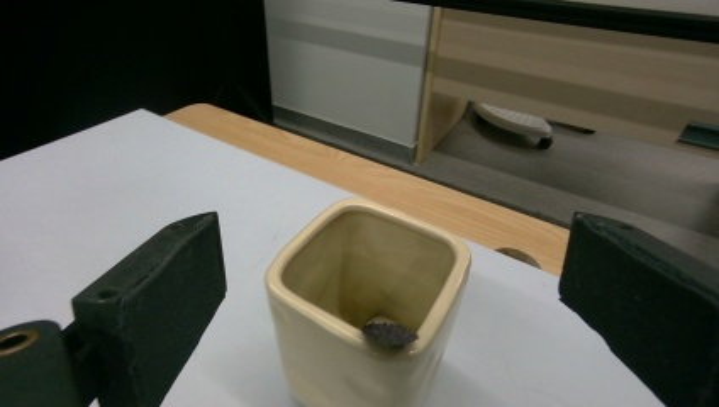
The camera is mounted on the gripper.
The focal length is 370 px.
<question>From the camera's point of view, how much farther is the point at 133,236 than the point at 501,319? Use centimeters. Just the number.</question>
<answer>6.1</answer>
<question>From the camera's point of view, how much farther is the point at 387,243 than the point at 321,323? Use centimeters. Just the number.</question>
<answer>6.8</answer>
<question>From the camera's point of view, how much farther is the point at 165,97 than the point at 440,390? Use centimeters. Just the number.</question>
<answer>102.0</answer>
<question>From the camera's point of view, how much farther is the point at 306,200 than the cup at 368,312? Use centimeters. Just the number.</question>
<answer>12.6</answer>
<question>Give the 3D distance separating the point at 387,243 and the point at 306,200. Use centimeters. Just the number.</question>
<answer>18.4</answer>
